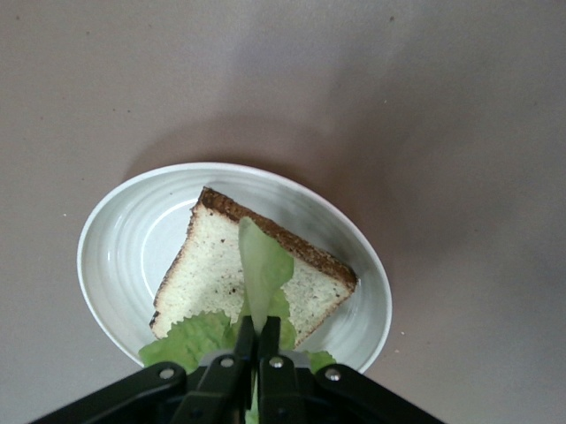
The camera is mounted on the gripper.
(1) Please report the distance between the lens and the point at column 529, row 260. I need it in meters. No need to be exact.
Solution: 0.20 m
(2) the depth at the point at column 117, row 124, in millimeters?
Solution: 195 mm
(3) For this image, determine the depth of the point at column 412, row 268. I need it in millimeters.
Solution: 214 mm
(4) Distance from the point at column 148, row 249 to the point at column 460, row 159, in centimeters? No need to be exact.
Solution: 19 cm
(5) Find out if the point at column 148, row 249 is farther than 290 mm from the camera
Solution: no
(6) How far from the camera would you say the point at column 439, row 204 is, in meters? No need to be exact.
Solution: 0.19 m
